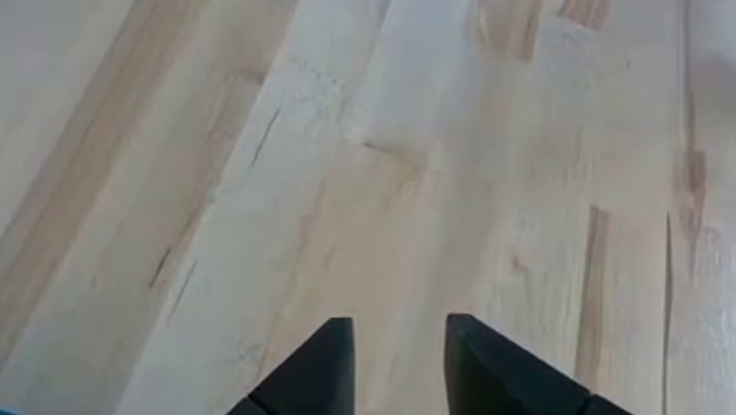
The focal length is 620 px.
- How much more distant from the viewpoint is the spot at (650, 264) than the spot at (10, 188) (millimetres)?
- 58 mm
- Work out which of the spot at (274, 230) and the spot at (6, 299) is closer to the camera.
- the spot at (6, 299)
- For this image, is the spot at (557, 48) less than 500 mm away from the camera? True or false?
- true
